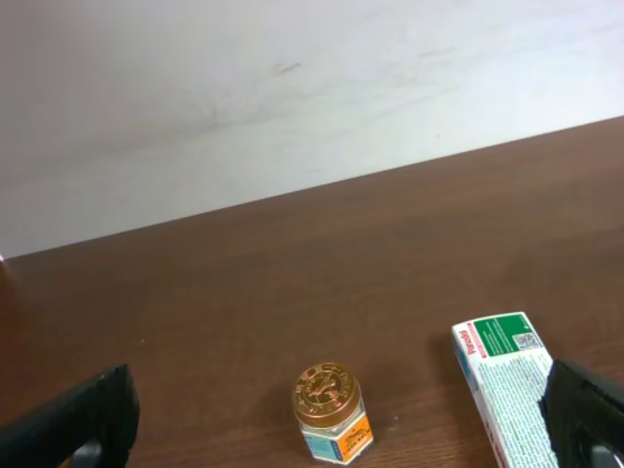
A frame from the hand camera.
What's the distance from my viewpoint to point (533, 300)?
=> Approx. 32.5 centimetres
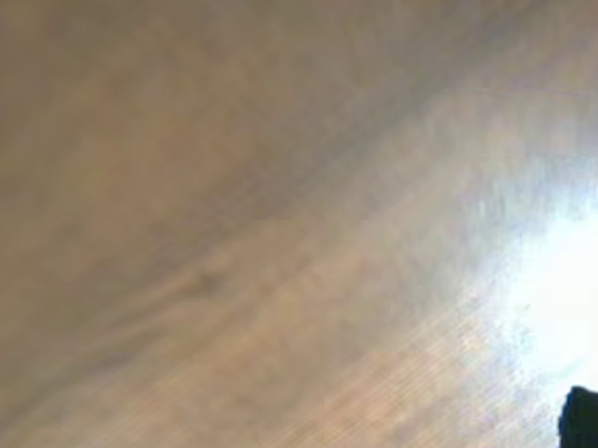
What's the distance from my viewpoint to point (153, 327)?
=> Approx. 28.4 centimetres
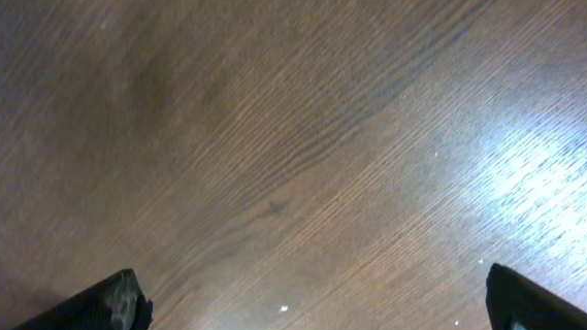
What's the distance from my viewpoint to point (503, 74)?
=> Approx. 20.6 centimetres
